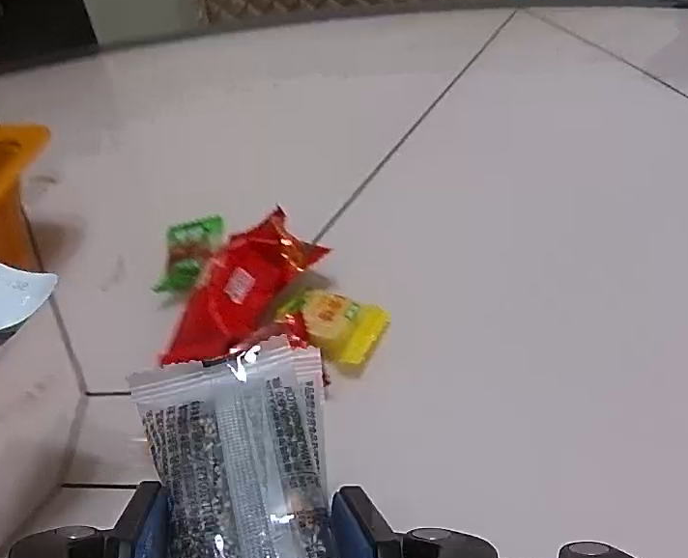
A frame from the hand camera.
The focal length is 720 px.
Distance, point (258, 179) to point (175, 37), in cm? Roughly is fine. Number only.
22
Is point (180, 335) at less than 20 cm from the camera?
no
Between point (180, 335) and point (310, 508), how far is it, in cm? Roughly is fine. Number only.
17
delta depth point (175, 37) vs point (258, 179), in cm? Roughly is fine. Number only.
15
